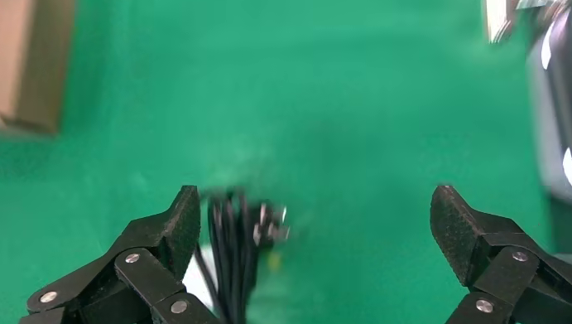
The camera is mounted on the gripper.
* **the box at pixel (0, 56) depth from viewpoint:** 35.7 cm
* **depth to point (387, 308):** 26.4 cm
* **point (229, 80) depth value:** 31.6 cm
